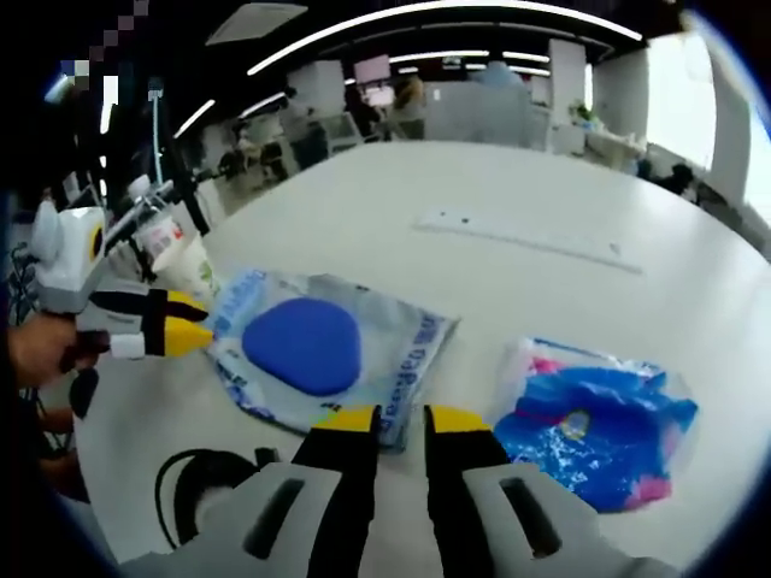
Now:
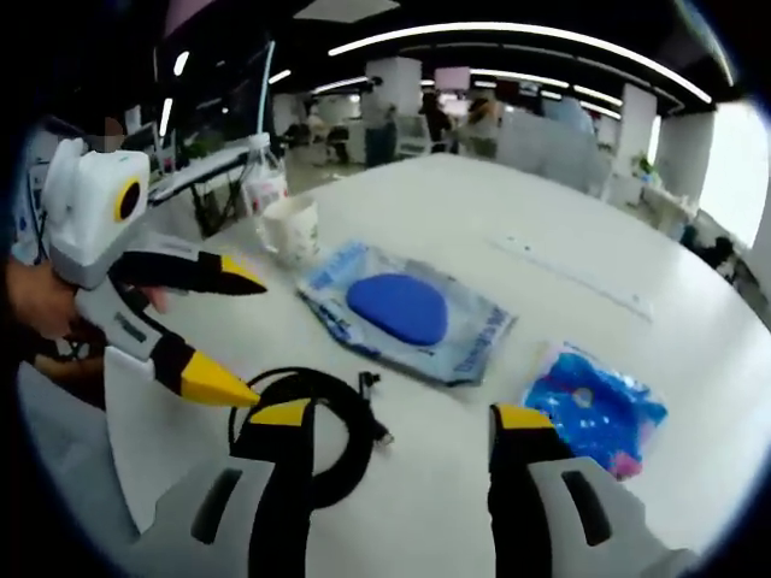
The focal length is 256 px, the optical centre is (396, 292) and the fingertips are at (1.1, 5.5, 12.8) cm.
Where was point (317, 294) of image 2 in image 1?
[214, 346]
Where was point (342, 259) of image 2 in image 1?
[238, 295]
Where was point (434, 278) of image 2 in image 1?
[341, 293]
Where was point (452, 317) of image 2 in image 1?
[366, 344]
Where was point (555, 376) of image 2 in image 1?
[531, 401]
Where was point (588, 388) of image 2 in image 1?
[582, 410]
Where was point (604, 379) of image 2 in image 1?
[603, 392]
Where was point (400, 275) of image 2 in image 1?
[301, 299]
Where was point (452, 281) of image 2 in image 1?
[363, 291]
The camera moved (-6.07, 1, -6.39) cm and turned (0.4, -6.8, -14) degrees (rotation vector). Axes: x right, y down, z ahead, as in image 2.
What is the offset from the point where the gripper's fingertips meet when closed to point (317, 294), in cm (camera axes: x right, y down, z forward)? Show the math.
In image 1: (214, 346)
Lens distortion: too large to triangulate
Depth ≈ 26.3 cm
Right of the camera ≈ -8.5 cm
Down from the camera ≈ 0.2 cm
Offset = (right, down, depth) − fingertips = (-8.5, 0.2, 26.3) − (1.1, 5.5, 12.8) = (-9.6, -5.3, 13.5) cm
Would closing now pinch that exact spot? no
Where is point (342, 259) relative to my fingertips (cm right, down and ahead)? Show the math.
In image 1: (238, 295)
Lens distortion: too large to triangulate
Depth ≈ 29.4 cm
Right of the camera ≈ -6.4 cm
Down from the camera ≈ -3.9 cm
Offset = (right, down, depth) − fingertips = (-6.4, -3.9, 29.4) − (1.1, 5.5, 12.8) = (-7.5, -9.4, 16.6) cm
Would closing now pinch that exact spot? no
